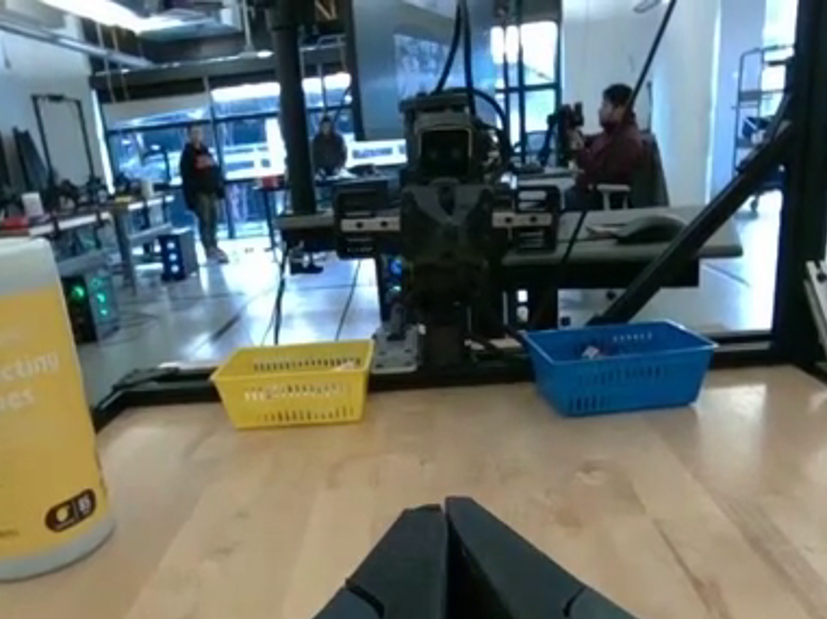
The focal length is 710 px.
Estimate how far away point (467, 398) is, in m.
0.714
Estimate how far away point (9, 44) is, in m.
4.472
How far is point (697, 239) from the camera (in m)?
0.688
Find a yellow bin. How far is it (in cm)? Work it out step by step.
Pixel: (291, 383)
Opposite edges: (218, 390), (368, 380)
Span in pixels = sqrt((368 - 218)^2 + (390 - 380)^2) = 150 px
Actual span ≈ 14.4 cm
Distance = focal length * actual span / span in pixels = 710 * 14.4 / 150 = 68.2 cm
